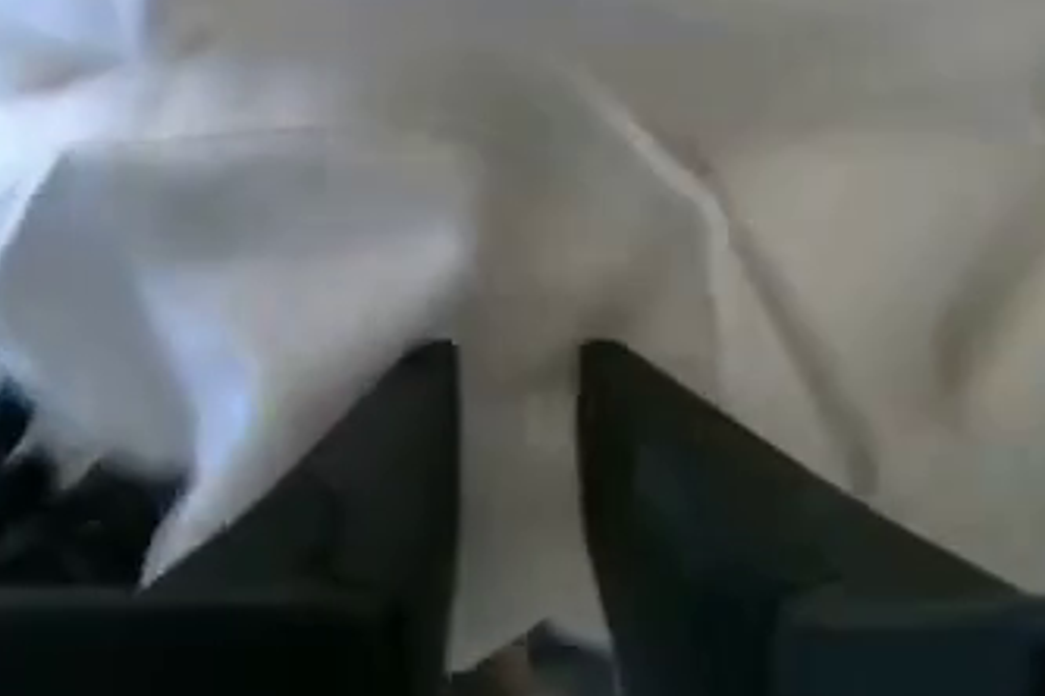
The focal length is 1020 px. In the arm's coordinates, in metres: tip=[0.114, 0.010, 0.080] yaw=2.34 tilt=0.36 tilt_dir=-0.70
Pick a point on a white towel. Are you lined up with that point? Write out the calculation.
White towel: pixel (459, 17)
Spot straight below the gripper: (529, 390)
Error right in the image ~ -0.013 m
Error up in the image ~ 0.037 m
Image right, in the arm's axes = (cos(yaw), sin(yaw)) = (cos(2.34), sin(2.34)) = (-0.696, 0.718)
Image up, in the arm's axes = (-sin(yaw), cos(yaw)) = (-0.718, -0.696)
Move = error right * image right + error up * image up = -0.013 * (-0.696, 0.718) + 0.037 * (-0.718, -0.696) = (-0.018, -0.035) m
Target = tip + move = (0.114, 0.010) + (-0.018, -0.035) = (0.096, -0.025) m
Length of the move = sqrt((-0.018)**2 + (-0.035)**2) = 0.039 m
Lined up (within 0.02 m)? 0.039 >= 0.02, so no
